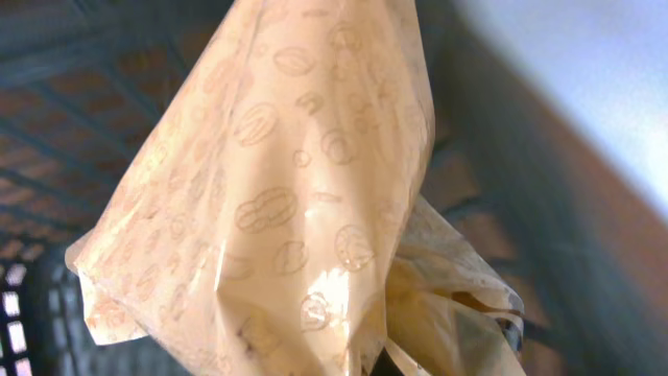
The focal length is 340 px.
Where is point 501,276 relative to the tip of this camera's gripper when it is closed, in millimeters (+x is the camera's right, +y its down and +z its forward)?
(192, 67, 292)

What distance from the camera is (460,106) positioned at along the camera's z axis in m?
0.431

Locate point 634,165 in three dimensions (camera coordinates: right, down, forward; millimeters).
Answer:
(374, -29, 420)

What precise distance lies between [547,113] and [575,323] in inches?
10.02

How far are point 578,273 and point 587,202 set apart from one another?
8.7 cm

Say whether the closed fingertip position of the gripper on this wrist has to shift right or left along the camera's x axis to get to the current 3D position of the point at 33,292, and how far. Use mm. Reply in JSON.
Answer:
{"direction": "left", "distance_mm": 301}

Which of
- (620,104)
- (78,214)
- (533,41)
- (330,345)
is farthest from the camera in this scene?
(533,41)

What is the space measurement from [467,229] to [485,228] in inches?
0.90

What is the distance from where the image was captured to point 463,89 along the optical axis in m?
0.436

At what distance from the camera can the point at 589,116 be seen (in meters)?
0.432

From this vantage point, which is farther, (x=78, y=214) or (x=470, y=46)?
(x=470, y=46)

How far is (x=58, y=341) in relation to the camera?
13.00 inches

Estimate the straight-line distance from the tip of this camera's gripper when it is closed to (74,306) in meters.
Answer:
0.368

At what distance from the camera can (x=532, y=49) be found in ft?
1.479

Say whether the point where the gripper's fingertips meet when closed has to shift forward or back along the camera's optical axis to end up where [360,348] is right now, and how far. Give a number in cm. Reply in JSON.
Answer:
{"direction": "back", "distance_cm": 2.8}

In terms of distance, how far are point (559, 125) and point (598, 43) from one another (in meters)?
0.100

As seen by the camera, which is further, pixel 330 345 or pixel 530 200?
pixel 530 200

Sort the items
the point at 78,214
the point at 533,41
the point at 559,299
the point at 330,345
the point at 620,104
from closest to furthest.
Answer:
the point at 330,345 → the point at 78,214 → the point at 559,299 → the point at 620,104 → the point at 533,41

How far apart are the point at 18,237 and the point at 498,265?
49.8cm

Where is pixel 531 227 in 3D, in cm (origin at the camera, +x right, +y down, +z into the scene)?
(23.4, 4.6, 40.1)

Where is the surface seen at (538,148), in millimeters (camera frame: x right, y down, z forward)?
(254, -50, 422)

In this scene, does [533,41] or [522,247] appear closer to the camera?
[522,247]

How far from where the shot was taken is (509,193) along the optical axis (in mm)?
408

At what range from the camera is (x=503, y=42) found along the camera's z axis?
1.483 feet

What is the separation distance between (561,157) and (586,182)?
1.66 inches

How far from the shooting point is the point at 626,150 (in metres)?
0.423

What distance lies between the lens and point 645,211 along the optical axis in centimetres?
40.8
